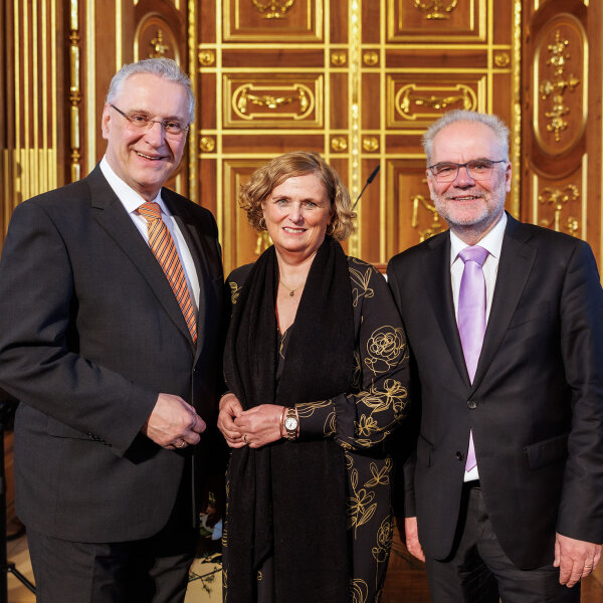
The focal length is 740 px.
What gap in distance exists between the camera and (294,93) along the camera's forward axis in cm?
491

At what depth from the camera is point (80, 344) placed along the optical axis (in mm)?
1637

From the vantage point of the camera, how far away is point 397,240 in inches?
195

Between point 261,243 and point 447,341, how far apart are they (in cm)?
325

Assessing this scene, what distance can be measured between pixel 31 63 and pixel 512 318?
365cm

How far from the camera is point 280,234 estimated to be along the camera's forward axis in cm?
190

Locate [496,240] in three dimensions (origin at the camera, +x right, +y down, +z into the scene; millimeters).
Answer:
(479, -149, 1805)

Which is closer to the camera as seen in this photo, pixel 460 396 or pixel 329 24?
pixel 460 396

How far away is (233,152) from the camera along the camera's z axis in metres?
4.93

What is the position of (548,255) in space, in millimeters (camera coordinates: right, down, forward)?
(576, -107, 1721)

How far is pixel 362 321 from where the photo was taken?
183 centimetres

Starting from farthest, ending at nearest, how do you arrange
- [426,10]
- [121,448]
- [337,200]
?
[426,10]
[337,200]
[121,448]

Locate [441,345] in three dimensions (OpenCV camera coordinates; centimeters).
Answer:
(33, 10, 175)

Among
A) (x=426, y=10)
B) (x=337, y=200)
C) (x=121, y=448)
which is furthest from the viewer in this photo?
(x=426, y=10)

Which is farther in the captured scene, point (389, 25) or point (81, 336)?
point (389, 25)

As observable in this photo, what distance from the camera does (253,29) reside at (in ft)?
15.9

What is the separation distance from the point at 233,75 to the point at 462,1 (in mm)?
1581

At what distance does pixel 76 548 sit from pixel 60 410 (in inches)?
13.1

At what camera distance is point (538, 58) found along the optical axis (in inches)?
185

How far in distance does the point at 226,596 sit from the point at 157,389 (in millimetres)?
567

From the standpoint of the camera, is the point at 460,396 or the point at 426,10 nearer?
the point at 460,396

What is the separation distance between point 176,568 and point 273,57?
381cm

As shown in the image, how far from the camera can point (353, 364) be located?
179cm
